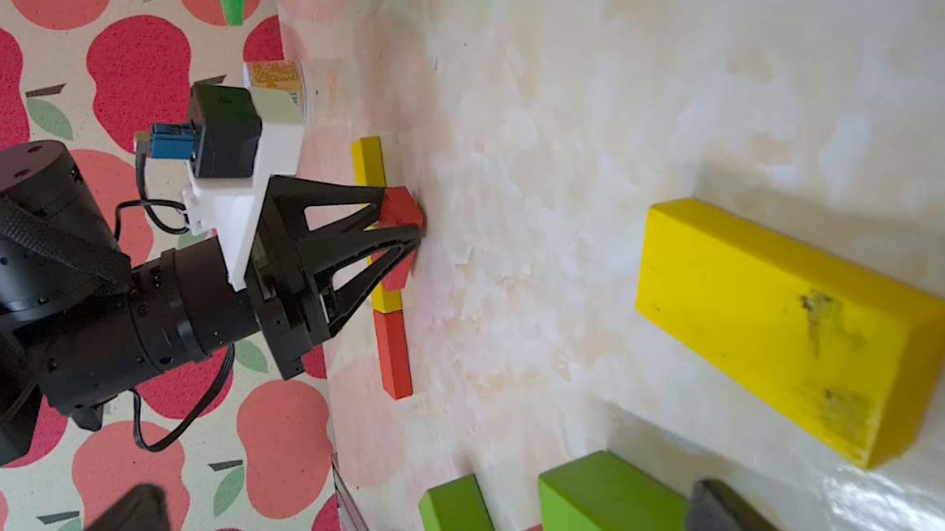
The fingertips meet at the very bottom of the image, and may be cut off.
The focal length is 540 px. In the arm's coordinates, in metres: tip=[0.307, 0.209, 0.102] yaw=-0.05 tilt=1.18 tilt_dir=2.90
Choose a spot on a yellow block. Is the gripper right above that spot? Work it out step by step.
Yellow block: at (830, 338)
Spot straight below the gripper: (746, 405)
Offset right in the picture ≈ 0.014 m
Offset up in the picture ≈ 0.023 m
Picture right, in the arm's axes = (cos(yaw), sin(yaw)) = (cos(-0.05), sin(-0.05)) = (0.999, -0.050)
Picture up, in the arm's axes = (-sin(yaw), cos(yaw)) = (0.050, 0.999)
Move = offset right × picture right + offset up × picture up = 0.014 × (0.999, -0.050) + 0.023 × (0.050, 0.999) = (0.015, 0.022) m
New position = tip + move = (0.307, 0.209) + (0.015, 0.022) = (0.322, 0.231) m
Distance to move = √(0.015² + 0.022²) = 0.027 m
Lined up (within 0.02 m)? 0.027 ≥ 0.02, so no
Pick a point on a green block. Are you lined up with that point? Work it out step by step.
Green block: at (613, 517)
Spot straight below the gripper: (746, 405)
Offset right in the picture ≈ -0.028 m
Offset up in the picture ≈ -0.052 m
Picture right, in the arm's axes = (cos(yaw), sin(yaw)) = (cos(-0.05), sin(-0.05)) = (0.999, -0.050)
Picture up, in the arm's axes = (-sin(yaw), cos(yaw)) = (0.050, 0.999)
Move = offset right × picture right + offset up × picture up = -0.028 × (0.999, -0.050) + (-0.052) × (0.050, 0.999) = (-0.031, -0.051) m
New position = tip + move = (0.307, 0.209) + (-0.031, -0.051) = (0.276, 0.158) m
Distance to move = √((-0.031)² + (-0.051)²) = 0.060 m
Lined up (within 0.02 m)? 0.060 ≥ 0.02, so no
